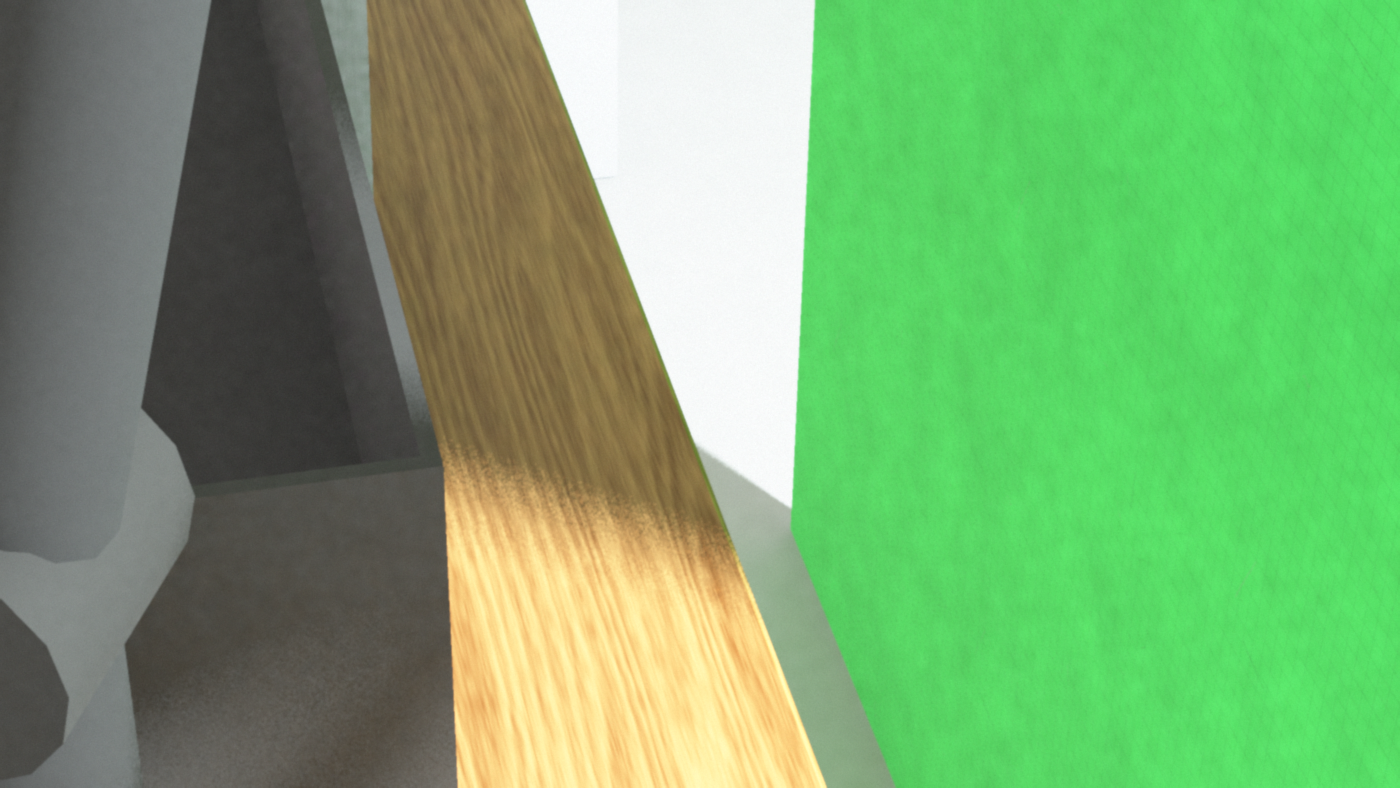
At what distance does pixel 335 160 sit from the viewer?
875mm

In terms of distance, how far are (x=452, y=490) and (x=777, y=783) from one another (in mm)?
159

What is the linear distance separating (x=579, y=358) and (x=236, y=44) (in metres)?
0.235

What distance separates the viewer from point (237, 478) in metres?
0.913

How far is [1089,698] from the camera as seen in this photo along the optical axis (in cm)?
155.6

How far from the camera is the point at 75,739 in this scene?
0.650 m

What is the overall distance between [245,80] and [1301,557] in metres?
0.484

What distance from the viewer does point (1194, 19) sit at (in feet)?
4.237

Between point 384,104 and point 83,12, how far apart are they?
0.573 m

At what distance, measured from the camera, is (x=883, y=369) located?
1881 mm

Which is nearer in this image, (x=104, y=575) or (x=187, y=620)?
(x=104, y=575)

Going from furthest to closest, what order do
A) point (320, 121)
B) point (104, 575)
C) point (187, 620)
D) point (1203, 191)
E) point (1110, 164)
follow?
point (1110, 164)
point (1203, 191)
point (320, 121)
point (187, 620)
point (104, 575)

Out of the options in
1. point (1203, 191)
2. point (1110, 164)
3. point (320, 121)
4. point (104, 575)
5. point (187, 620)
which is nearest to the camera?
point (104, 575)

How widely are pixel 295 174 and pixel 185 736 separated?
1.079ft

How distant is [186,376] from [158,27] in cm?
43.1

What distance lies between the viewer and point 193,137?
1068mm

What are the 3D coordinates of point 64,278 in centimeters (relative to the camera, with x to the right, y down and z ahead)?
(-12.0, -2.2, 56.3)

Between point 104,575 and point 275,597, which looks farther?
point 275,597

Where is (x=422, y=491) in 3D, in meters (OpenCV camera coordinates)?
(-0.069, 0.024, 0.736)

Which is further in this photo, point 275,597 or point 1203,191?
point 1203,191

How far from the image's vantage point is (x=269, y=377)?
955mm

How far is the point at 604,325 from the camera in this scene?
3.235 feet

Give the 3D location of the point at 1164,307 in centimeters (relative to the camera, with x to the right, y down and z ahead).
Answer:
(21.5, -4.0, 137.3)
